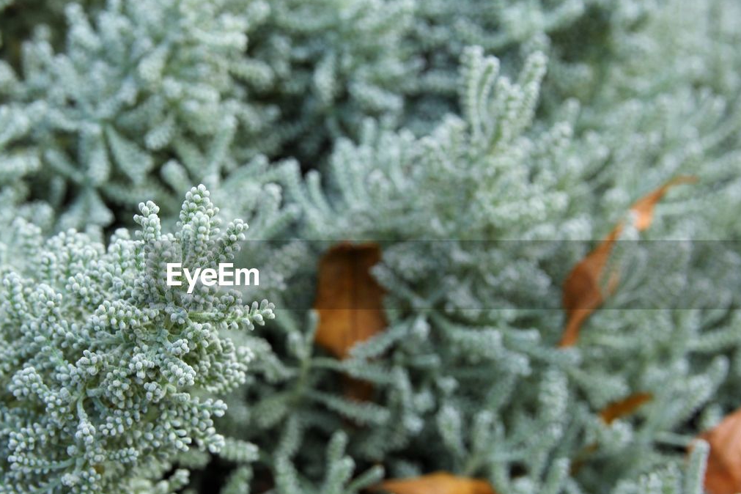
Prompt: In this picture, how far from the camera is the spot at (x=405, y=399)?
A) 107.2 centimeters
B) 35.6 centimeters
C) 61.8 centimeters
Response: B

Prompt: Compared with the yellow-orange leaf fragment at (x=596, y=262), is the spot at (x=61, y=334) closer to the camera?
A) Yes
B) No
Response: A

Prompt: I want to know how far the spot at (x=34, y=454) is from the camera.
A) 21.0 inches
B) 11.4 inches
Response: B

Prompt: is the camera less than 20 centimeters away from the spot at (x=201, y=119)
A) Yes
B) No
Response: B

